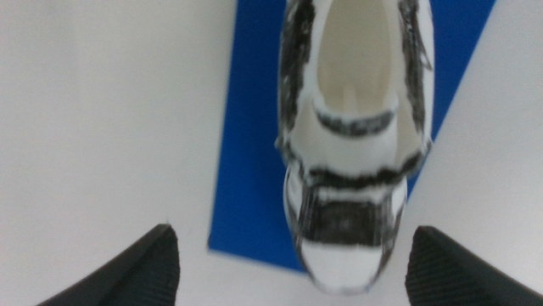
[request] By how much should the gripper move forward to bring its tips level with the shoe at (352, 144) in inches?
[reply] 1.6
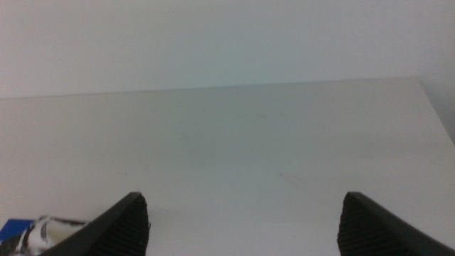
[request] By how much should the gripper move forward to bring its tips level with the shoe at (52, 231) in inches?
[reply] 8.4
